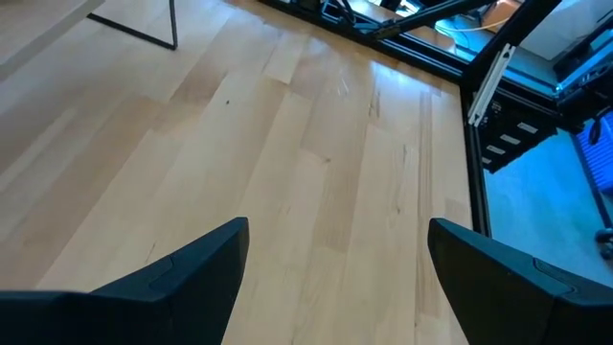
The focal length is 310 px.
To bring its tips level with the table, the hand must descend 25 cm.
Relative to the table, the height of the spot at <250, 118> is 0 cm.
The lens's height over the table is 34 cm.
